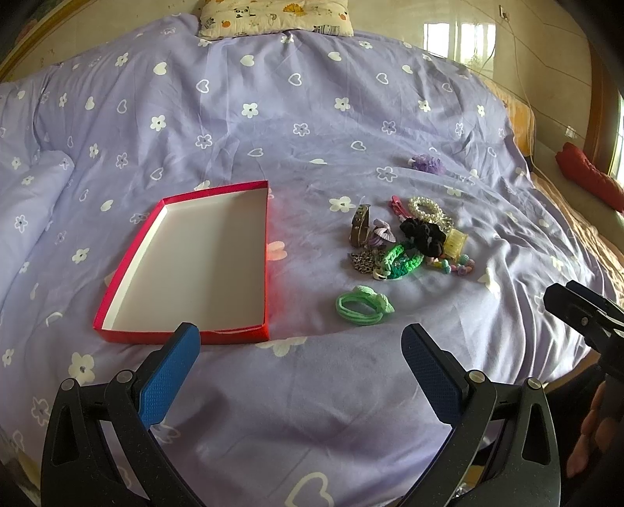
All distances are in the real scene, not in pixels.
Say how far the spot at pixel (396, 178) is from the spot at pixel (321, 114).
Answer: 286mm
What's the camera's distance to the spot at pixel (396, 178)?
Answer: 430mm
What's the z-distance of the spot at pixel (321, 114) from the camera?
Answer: 554mm
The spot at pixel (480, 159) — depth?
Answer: 549mm
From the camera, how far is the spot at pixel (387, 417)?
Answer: 134mm
